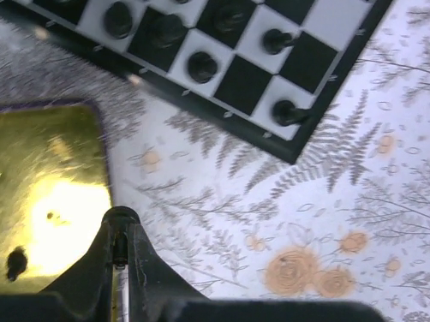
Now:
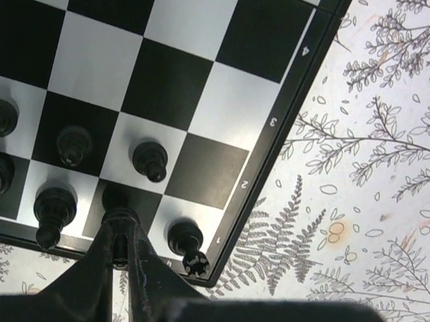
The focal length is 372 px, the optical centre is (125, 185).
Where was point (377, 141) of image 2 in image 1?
[423, 72]
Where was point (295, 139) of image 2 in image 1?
[366, 59]
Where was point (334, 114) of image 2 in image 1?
[396, 44]
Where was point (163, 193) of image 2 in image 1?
[274, 73]
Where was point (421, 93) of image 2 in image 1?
out of view
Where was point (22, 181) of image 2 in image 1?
[181, 44]
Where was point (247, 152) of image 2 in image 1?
[338, 53]
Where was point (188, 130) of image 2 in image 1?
[302, 27]
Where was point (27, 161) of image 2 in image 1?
[191, 28]
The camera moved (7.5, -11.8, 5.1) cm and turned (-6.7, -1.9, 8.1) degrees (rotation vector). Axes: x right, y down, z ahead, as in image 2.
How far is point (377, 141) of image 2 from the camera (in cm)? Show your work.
Match in image 1: (423, 72)
Lens distortion: too large to triangulate
Estimated depth: about 19.3 cm
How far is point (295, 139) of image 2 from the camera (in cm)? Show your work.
Match in image 1: (366, 59)
Lens distortion: small
Without the rotation = (366, 59) rotated by (6.7, 1.9, -8.1) degrees = (373, -32)
Disparity in y = -32 - 139 = -171 px
Pixels from centre = -32 - 185 = -217 px
Depth = (focal length * move down - pixels from centre * move ahead) / disparity = (372 * (-11.8) - (-217) * 5.1) / (-171) = (-4389.6 - (-1106.7)) / (-171) = -3282.9 / (-171) = 19.2 cm
